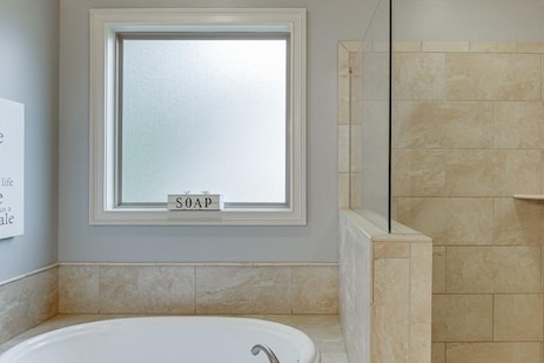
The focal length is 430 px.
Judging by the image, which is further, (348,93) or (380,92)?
(348,93)

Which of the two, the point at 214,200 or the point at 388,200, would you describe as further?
the point at 214,200

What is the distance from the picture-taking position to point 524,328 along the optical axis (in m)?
2.19

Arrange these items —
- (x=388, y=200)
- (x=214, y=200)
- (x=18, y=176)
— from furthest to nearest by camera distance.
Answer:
1. (x=214, y=200)
2. (x=18, y=176)
3. (x=388, y=200)

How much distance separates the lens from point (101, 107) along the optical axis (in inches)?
92.8

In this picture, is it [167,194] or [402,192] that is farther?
[167,194]

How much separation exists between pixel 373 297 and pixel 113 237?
1.58 meters

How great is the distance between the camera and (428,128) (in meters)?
2.22

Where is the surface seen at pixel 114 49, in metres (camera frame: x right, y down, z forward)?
(-0.93, -0.78, 2.49)

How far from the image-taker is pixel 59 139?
235 cm

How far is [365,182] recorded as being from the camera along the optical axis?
6.73 ft

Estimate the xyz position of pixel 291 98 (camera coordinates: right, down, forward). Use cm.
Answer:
(11, -46, 239)

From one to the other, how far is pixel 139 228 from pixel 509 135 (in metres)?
2.02

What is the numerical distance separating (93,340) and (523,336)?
2.12 m

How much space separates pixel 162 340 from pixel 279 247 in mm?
773

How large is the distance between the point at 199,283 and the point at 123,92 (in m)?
1.21

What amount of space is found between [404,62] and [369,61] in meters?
0.20

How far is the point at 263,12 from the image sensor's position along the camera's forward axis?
2.35 m

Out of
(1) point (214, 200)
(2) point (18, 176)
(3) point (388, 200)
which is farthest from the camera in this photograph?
(1) point (214, 200)

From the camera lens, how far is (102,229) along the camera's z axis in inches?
93.3

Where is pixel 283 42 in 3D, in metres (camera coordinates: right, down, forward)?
(0.07, -0.82, 2.53)

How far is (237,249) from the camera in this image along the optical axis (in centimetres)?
238

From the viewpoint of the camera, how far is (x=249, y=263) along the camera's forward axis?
2380 mm
